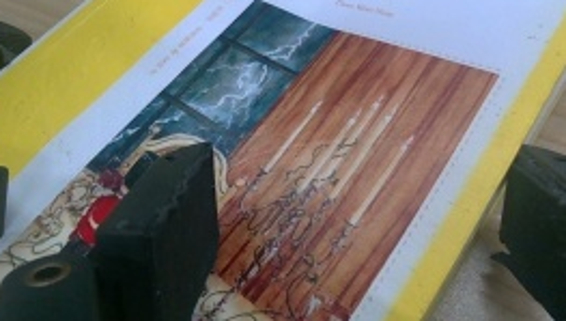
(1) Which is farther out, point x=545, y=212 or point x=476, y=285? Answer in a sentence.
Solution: Between point x=545, y=212 and point x=476, y=285, the more distant from the lens is point x=476, y=285.
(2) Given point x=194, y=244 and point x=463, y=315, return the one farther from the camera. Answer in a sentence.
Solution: Checking point x=194, y=244 against point x=463, y=315, the farther from the camera turns out to be point x=463, y=315.
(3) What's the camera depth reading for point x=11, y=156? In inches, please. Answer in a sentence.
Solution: The distance between the lens and point x=11, y=156 is 4.6 inches.
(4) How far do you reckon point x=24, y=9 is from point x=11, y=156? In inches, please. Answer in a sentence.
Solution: The 3D distance between point x=24, y=9 and point x=11, y=156 comes to 4.3 inches.
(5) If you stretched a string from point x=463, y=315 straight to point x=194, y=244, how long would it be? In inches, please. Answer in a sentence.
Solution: The Euclidean distance from point x=463, y=315 to point x=194, y=244 measures 2.7 inches.
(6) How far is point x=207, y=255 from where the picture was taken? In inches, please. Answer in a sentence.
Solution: The distance between the lens and point x=207, y=255 is 3.0 inches.
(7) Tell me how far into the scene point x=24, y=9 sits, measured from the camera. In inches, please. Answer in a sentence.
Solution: Seen from the camera, point x=24, y=9 lies at a depth of 7.7 inches.
